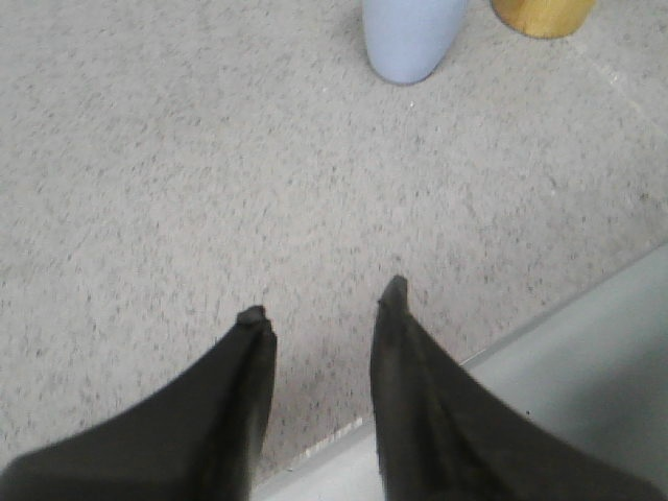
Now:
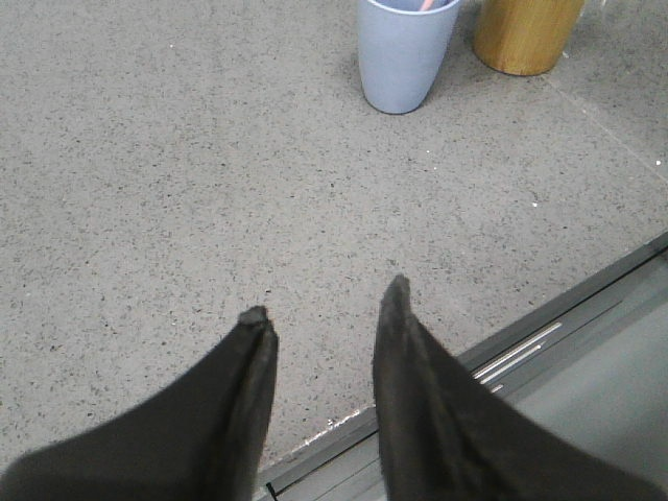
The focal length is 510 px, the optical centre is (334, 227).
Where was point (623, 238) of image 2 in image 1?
[645, 231]
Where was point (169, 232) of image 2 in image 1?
[157, 223]
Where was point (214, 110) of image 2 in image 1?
[202, 77]
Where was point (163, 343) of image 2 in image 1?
[155, 347]
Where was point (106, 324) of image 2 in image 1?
[94, 326]
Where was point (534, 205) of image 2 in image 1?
[552, 193]
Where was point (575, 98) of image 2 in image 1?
[601, 66]
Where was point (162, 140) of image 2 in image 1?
[144, 114]
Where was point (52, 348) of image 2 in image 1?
[38, 352]
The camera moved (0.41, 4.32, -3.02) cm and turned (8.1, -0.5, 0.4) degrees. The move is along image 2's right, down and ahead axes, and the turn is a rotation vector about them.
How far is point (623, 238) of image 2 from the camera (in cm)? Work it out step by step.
Same point in image 1: (645, 231)
Lens distortion: small
With the camera's turn undone = (645, 231) rotated by (-8.1, 0.5, -0.4) degrees = (655, 302)
Disparity in y = 302 - 238 = 64 px
Pixels from centre = 302 - 227 = 75 px
Depth = (focal length * move down - pixels from centre * move ahead) / disparity = (510 * 4.32 - 75 * (-3.02)) / 64 = (2203.2 - (-226.5)) / 64 = 2429.7 / 64 = 38.0 cm
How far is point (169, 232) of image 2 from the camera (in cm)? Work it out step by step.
Same point in image 1: (157, 223)
Lens distortion: small
With the camera's turn undone = (157, 223) rotated by (-8.1, 0.5, -0.4) degrees = (161, 297)
Disparity in y = 297 - 232 = 65 px
Pixels from centre = 297 - 227 = 70 px
Depth = (focal length * move down - pixels from centre * move ahead) / disparity = (510 * 4.32 - 70 * (-3.02)) / 65 = (2203.2 - (-211.4)) / 65 = 2414.6 / 65 = 37.1 cm
